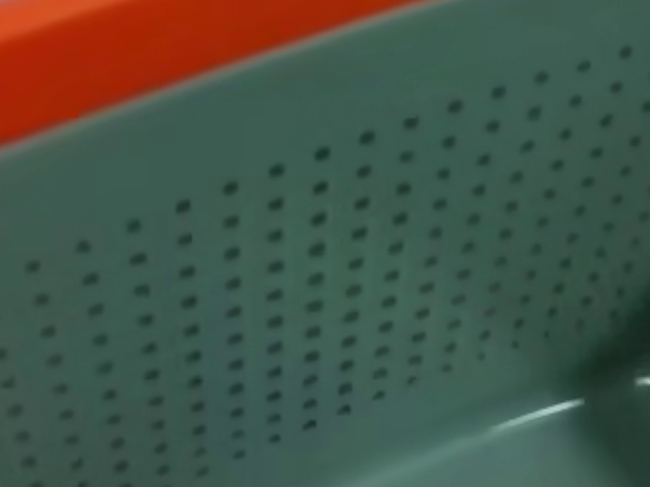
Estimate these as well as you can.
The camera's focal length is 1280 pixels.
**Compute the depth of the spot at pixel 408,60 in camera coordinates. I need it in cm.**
About 23.7 cm

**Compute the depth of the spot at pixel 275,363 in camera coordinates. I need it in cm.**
About 29.3 cm

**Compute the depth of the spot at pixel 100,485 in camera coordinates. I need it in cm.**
About 29.4 cm

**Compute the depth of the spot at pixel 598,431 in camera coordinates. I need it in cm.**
About 36.4 cm

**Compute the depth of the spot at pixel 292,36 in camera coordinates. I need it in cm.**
About 21.9 cm

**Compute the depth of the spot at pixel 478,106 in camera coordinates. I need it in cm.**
About 25.8 cm

